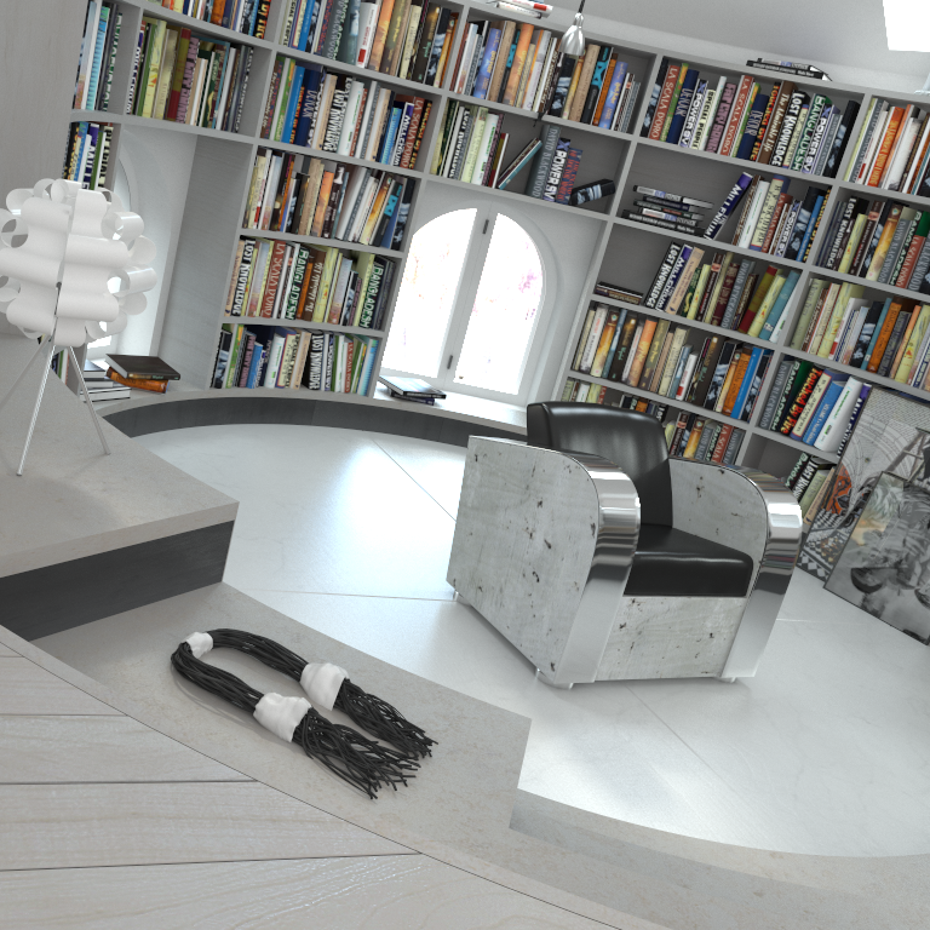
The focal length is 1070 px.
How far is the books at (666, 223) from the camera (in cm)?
523.8
